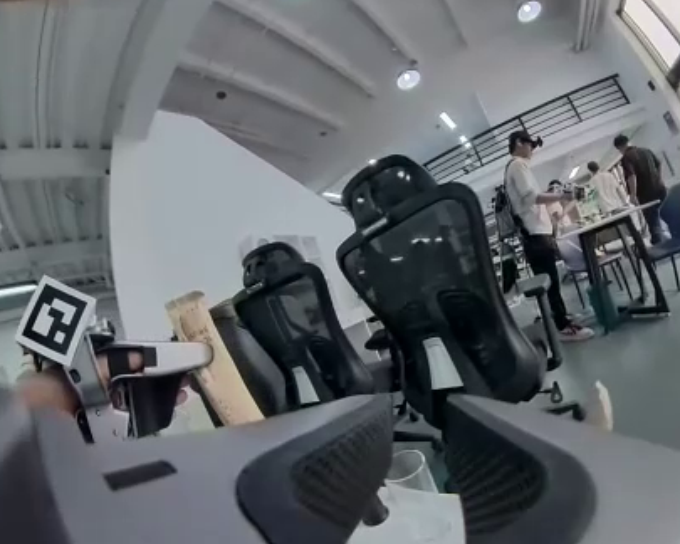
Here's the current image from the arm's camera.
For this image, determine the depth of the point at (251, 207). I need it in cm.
317.6 centimetres
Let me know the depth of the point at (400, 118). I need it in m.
5.513 metres
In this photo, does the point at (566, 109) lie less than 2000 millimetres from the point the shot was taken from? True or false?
false
